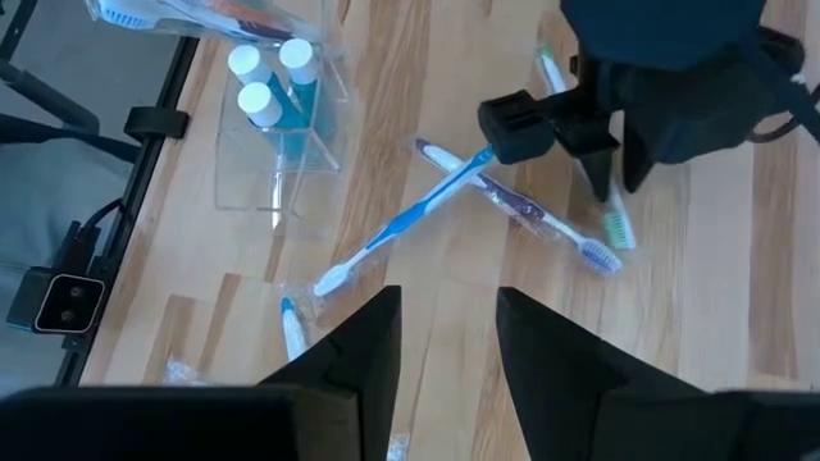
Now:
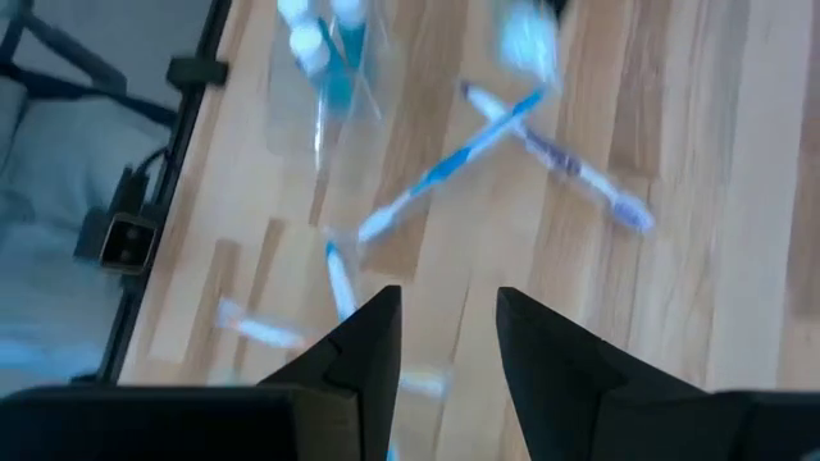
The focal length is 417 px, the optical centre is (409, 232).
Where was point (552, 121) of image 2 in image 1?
[511, 171]
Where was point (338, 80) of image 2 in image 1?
[293, 134]
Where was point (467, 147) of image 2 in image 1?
[425, 199]
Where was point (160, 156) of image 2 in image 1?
[114, 208]
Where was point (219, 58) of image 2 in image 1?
[180, 108]
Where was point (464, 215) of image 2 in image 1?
[424, 268]
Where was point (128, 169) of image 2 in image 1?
[76, 223]
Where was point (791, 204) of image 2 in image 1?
[746, 253]
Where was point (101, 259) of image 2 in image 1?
[38, 320]
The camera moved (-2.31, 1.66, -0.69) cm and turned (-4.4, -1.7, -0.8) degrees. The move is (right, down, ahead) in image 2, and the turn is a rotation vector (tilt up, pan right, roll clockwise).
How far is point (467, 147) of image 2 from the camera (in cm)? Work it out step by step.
In image 1: (425, 199)
Lens distortion: small
Without the rotation = (425, 199) rotated by (4.4, 1.7, 0.8) degrees = (438, 167)
Disparity in x = 438 - 467 = -29 px
Pixels from centre = 438 - 409 = 29 px
Depth = (focal length * move right - pixels from centre * move ahead) / disparity = (417 * (-2.31) - 29 * (-0.69)) / (-29) = (-963.27 - (-20.01)) / (-29) = -943.26 / (-29) = 32.5 cm
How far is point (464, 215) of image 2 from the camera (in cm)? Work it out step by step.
In image 1: (424, 268)
Lens distortion: small
Without the rotation = (424, 268) rotated by (4.4, 1.7, 0.8) degrees = (436, 236)
Disparity in x = 436 - 464 = -28 px
Pixels from centre = 436 - 409 = 27 px
Depth = (focal length * move right - pixels from centre * move ahead) / disparity = (417 * (-2.31) - 27 * (-0.69)) / (-28) = (-963.27 - (-18.63)) / (-28) = -944.64 / (-28) = 33.7 cm
